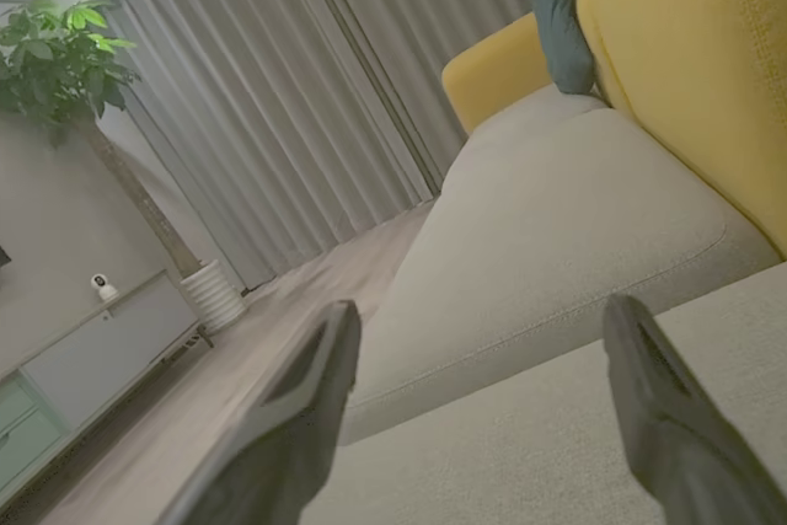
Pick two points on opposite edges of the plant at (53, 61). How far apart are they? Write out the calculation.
Actual size: about 70.2 cm
Edge pixels: (29, 125), (76, 3)
Size in pixels = sqrt((76 - 29)^2 + (125 - 3)^2) = 131 px
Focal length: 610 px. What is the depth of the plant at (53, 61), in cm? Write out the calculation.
Depth = focal length * actual size / size in pixels = 610 * 70.2 / 131 = 326.9 cm
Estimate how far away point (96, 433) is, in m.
2.81
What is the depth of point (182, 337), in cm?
302.9
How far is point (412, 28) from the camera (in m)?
3.59
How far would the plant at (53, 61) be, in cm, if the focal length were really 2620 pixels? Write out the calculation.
Depth = focal length * actual size / size in pixels = 2620 * 70.2 / 131 = 1404.0 cm
